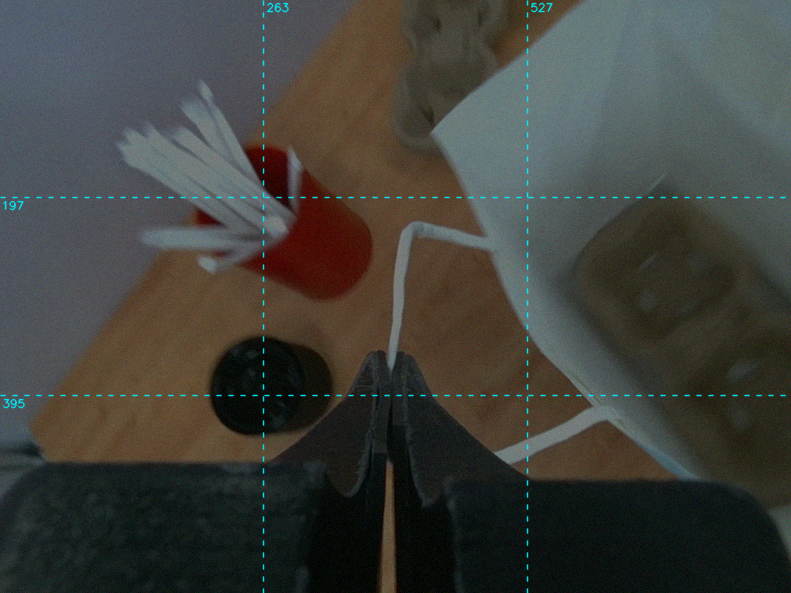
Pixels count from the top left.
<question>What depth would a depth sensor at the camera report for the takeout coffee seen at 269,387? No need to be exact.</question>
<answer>48 cm.</answer>
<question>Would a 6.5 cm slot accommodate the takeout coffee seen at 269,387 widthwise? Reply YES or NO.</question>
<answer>NO.</answer>
